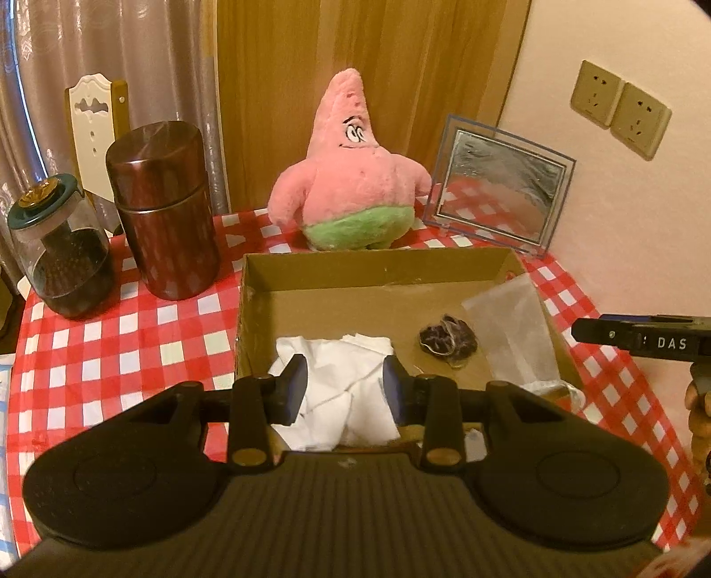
quick check: the pink starfish plush near (x=351, y=187) or the brown canister near (x=165, y=218) closer to cam?

The brown canister

Depth of the cardboard box near (x=378, y=262) from the viewer?

38.7 cm

Give the depth of the dark scrunchie near (x=449, y=343) relative to the camera.

33.7 cm

please estimate depth for the white cloth near (x=342, y=391)

27.5 cm

Give the depth of point (x=177, y=428) relative to the camera.

6.5 cm

Depth estimate for point (x=317, y=502), please.

4.8 cm

Please report the distance between the lens and point (x=105, y=292).

34.6 cm

